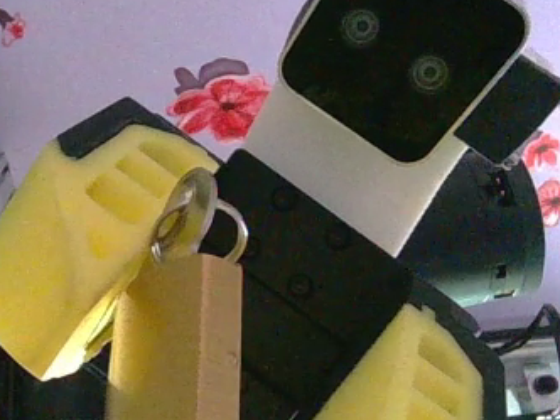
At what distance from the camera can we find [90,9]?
0.611m

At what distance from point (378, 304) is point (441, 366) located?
0.081 ft

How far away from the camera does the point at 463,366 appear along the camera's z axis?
0.447 feet

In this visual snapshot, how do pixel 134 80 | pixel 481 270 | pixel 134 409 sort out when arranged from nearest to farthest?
1. pixel 134 409
2. pixel 481 270
3. pixel 134 80

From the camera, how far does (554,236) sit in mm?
801

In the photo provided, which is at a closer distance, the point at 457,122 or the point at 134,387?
the point at 134,387

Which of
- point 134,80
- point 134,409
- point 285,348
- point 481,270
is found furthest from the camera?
point 134,80

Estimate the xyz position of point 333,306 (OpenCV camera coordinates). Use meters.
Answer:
(0.012, 0.022, 0.155)

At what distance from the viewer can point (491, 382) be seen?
13.9 cm

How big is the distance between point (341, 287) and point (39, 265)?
7.4 cm

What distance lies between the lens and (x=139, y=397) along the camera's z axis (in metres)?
0.086

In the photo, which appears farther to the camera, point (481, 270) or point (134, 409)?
point (481, 270)

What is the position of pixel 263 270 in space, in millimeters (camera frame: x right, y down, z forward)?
(-4, 14, 154)

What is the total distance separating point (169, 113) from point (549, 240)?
1.505ft

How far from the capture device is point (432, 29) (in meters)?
0.146

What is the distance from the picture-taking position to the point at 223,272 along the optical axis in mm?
90

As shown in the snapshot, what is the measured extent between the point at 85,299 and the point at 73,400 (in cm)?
29.0

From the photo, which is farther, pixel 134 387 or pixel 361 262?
pixel 361 262

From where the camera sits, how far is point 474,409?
0.128 meters

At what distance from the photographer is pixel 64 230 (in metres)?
0.106

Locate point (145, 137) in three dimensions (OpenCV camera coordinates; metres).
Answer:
(-0.029, -0.015, 0.139)
